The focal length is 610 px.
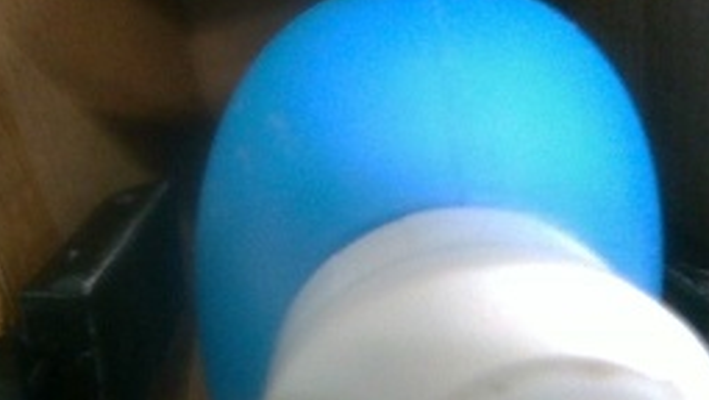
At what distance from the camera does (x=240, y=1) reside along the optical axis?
20.7 cm

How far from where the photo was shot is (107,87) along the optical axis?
0.109 metres

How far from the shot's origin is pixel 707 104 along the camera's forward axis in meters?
0.079

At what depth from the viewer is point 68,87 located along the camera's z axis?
10.3cm

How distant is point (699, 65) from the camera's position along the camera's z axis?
0.265 feet

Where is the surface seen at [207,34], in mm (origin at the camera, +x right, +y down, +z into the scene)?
(-52, -58, 209)

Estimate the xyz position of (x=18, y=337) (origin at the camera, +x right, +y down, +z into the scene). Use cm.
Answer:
(-3.7, 1.5, 6.3)

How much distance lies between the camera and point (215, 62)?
212 millimetres

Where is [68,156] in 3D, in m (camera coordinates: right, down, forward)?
(-0.042, -0.006, 0.085)

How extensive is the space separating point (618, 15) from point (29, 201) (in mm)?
83

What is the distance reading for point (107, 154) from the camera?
10.0 centimetres

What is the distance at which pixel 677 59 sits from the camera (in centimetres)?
8.6

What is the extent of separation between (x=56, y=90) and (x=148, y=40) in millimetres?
68

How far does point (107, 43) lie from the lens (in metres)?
0.117

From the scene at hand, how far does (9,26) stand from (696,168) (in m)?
0.096
